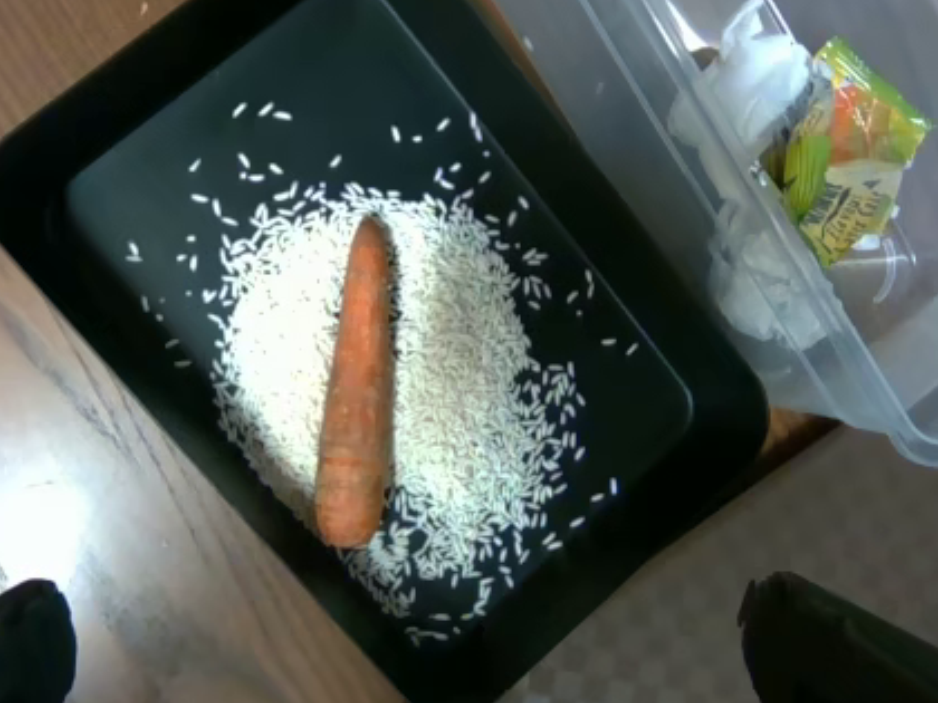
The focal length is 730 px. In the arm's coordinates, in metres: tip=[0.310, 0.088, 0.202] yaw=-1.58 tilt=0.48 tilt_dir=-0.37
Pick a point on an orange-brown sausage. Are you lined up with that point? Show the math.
Orange-brown sausage: pixel (353, 382)
Spot straight below the gripper: (307, 436)
Error right in the picture ≈ 0.017 m
Error up in the picture ≈ 0.023 m
Picture right, in the arm's axes = (cos(yaw), sin(yaw)) = (cos(-1.58), sin(-1.58)) = (-0.009, -1.000)
Picture up, in the arm's axes = (-sin(yaw), cos(yaw)) = (1.000, -0.009)
Move = error right · picture right + error up · picture up = 0.017 · (-0.009, -1.000) + 0.023 · (1.000, -0.009) = (0.023, -0.017) m
Target = tip + move = (0.310, 0.088) + (0.023, -0.017) = (0.333, 0.071) m
Distance to move = √(0.023² + (-0.017)²) = 0.029 m
Lined up (within 0.02 m)? 0.029 ≥ 0.02, so no
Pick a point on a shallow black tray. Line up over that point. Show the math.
Shallow black tray: pixel (41, 159)
Spot straight below the gripper: (307, 436)
Error right in the picture ≈ -0.099 m
Error up in the picture ≈ 0.104 m
Picture right, in the arm's axes = (cos(yaw), sin(yaw)) = (cos(-1.58), sin(-1.58)) = (-0.009, -1.000)
Picture up, in the arm's axes = (-sin(yaw), cos(yaw)) = (1.000, -0.009)
Move = error right · picture right + error up · picture up = -0.099 · (-0.009, -1.000) + 0.104 · (1.000, -0.009) = (0.105, 0.098) m
Target = tip + move = (0.310, 0.088) + (0.105, 0.098) = (0.415, 0.186) m
Distance to move = √(0.105² + 0.098²) = 0.144 m
Already lined up (within 0.02 m)? 0.144 ≥ 0.02, so no
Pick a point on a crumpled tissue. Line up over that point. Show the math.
Crumpled tissue: pixel (755, 271)
Spot straight below the gripper: (307, 436)
Error right in the picture ≈ 0.158 m
Error up in the picture ≈ 0.066 m
Picture right, in the arm's axes = (cos(yaw), sin(yaw)) = (cos(-1.58), sin(-1.58)) = (-0.009, -1.000)
Picture up, in the arm's axes = (-sin(yaw), cos(yaw)) = (1.000, -0.009)
Move = error right · picture right + error up · picture up = 0.158 · (-0.009, -1.000) + 0.066 · (1.000, -0.009) = (0.065, -0.159) m
Target = tip + move = (0.310, 0.088) + (0.065, -0.159) = (0.375, -0.071) m
Distance to move = √(0.065² + (-0.159)²) = 0.172 m
Already lined up (within 0.02 m)? 0.172 ≥ 0.02, so no
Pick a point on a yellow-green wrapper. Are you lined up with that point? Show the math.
Yellow-green wrapper: pixel (849, 148)
Spot straight below the gripper: (307, 436)
Error right in the picture ≈ 0.207 m
Error up in the picture ≈ 0.118 m
Picture right, in the arm's axes = (cos(yaw), sin(yaw)) = (cos(-1.58), sin(-1.58)) = (-0.009, -1.000)
Picture up, in the arm's axes = (-sin(yaw), cos(yaw)) = (1.000, -0.009)
Move = error right · picture right + error up · picture up = 0.207 · (-0.009, -1.000) + 0.118 · (1.000, -0.009) = (0.116, -0.208) m
Target = tip + move = (0.310, 0.088) + (0.116, -0.208) = (0.426, -0.120) m
Distance to move = √(0.116² + (-0.208)²) = 0.238 m
Lined up (within 0.02 m)? 0.238 ≥ 0.02, so no
